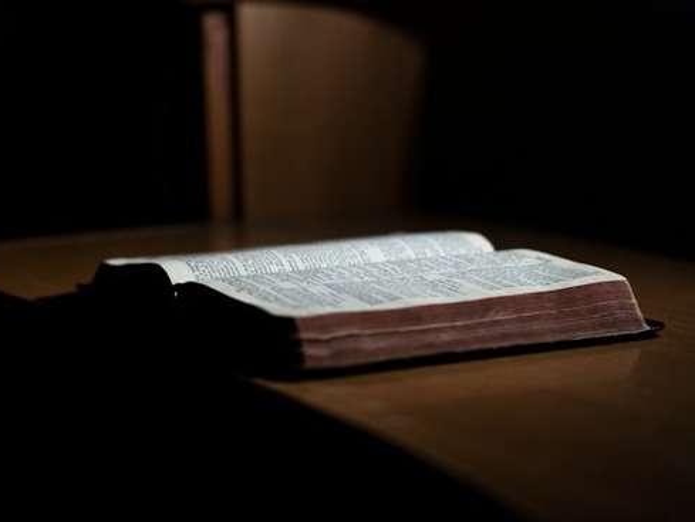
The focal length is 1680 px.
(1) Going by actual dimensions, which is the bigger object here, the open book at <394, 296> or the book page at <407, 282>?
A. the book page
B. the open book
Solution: B
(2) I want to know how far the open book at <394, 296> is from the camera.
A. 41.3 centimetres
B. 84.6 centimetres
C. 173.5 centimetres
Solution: B
